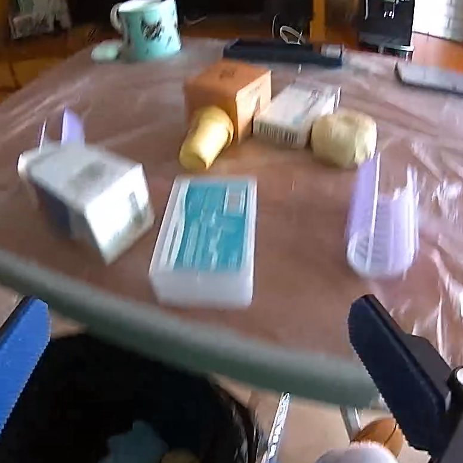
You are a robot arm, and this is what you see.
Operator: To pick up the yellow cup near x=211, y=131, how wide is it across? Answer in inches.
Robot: 1.2 in.
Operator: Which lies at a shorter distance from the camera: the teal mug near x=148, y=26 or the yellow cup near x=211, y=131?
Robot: The yellow cup.
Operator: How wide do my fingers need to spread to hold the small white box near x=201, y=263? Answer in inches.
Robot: 2.1 in.
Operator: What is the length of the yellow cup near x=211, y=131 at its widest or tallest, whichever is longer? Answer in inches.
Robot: 2.1 in.
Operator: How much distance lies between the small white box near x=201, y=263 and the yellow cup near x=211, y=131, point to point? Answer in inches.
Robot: 4.9 in.
